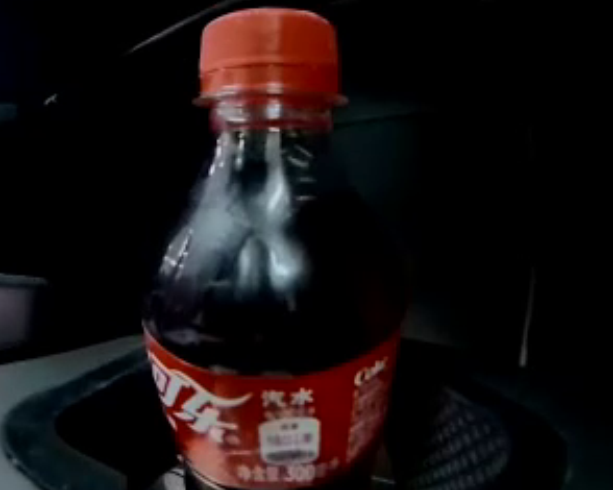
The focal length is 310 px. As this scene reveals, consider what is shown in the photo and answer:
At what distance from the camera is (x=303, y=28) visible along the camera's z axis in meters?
0.054

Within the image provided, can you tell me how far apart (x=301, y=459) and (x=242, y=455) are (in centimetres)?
1.3

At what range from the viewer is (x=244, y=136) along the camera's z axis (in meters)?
0.061

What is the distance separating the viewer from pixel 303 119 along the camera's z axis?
0.060m

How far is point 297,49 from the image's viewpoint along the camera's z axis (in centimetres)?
5.4

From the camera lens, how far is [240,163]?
6.2cm

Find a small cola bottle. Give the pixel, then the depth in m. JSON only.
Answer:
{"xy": [272, 305], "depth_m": 0.055}

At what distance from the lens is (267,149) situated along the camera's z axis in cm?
6.1

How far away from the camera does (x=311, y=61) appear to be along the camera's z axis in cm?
5.6

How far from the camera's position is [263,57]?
0.053 meters

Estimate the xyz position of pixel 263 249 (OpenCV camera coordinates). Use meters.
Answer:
(-0.008, 0.001, 0.057)

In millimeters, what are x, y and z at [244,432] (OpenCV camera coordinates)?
(-12, 39, 62)
